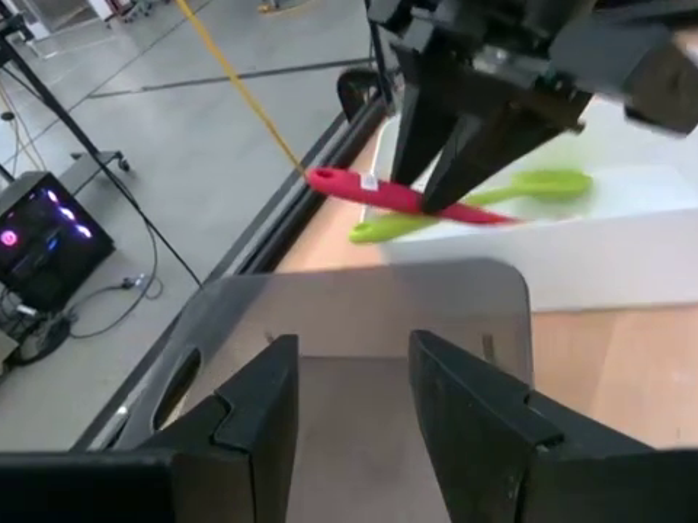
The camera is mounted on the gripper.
- Distance from the white tub @ x=624, y=238 to the spot at x=67, y=307 in centimetres? Leave out the unit.
= 236.8
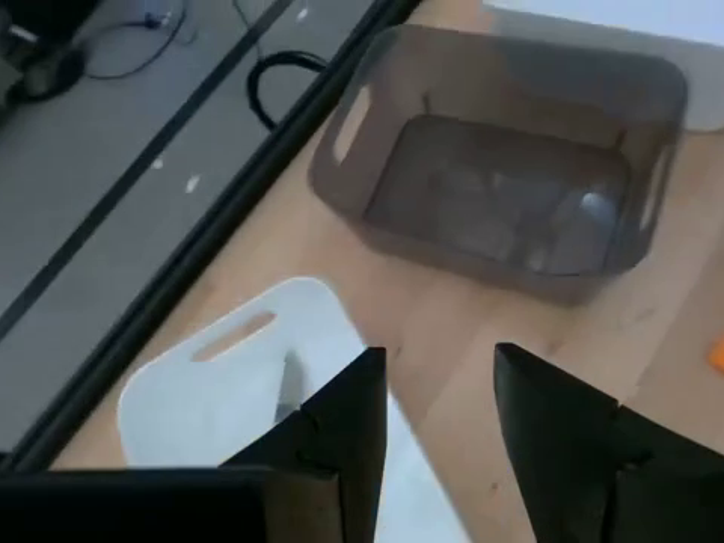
- Distance from the spot at x=59, y=74 to the spot at x=343, y=115 in centimetres? Leave out the unit.
= 211.0
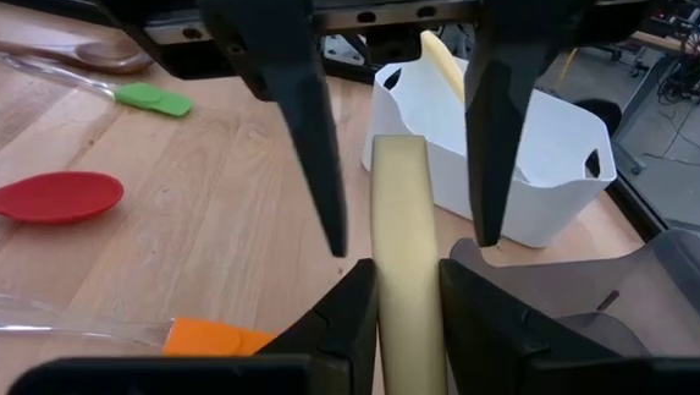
- Distance from the spot at x=580, y=141 to the cream-handled knife @ x=404, y=261 in centimetres? Leave out the unit.
= 35.0
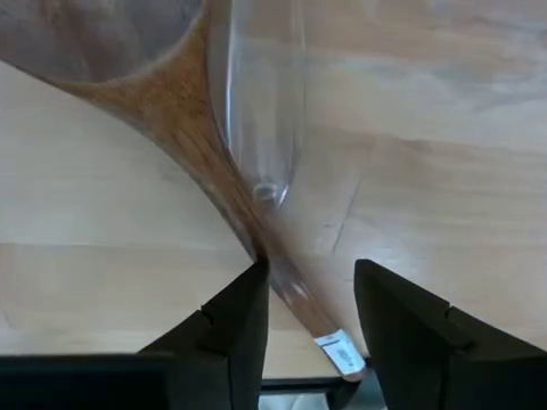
- Distance from the spot at x=421, y=99 to the wooden handle @ x=210, y=171 in centimetres? Leave out the unit.
= 6.0
